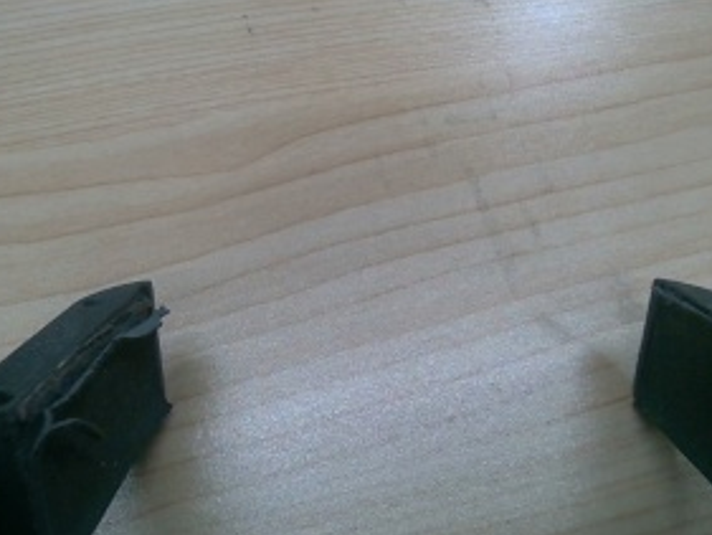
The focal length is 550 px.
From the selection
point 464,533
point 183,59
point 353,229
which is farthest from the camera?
point 183,59

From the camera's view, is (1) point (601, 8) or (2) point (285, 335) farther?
(1) point (601, 8)

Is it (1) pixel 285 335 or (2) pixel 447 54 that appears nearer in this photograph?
(1) pixel 285 335

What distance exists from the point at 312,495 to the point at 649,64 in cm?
13.2

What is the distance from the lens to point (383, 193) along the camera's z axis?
122mm

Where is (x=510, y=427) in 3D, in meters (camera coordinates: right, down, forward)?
(0.028, 0.029, 0.099)

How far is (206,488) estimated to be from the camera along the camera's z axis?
9.3 cm

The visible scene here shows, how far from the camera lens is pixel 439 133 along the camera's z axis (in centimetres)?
13.0

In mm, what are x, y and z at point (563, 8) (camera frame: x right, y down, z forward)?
(56, -70, 152)

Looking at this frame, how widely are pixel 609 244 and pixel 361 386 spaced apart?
0.199 feet

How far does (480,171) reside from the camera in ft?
0.410

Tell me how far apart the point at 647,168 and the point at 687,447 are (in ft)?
0.229

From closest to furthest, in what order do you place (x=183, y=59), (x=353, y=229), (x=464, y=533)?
(x=464, y=533), (x=353, y=229), (x=183, y=59)

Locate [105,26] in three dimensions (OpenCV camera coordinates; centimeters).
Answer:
(-6.8, -6.5, 14.6)

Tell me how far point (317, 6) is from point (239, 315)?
3.66 inches

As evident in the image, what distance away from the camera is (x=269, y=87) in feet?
0.448

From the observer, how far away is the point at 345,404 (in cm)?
10.0

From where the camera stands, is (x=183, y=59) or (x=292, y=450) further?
(x=183, y=59)

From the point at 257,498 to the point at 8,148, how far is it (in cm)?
9.9

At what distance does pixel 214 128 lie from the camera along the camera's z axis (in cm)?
13.0

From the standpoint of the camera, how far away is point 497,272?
0.371 ft

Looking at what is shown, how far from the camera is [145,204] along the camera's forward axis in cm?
11.9

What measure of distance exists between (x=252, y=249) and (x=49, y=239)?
43 mm
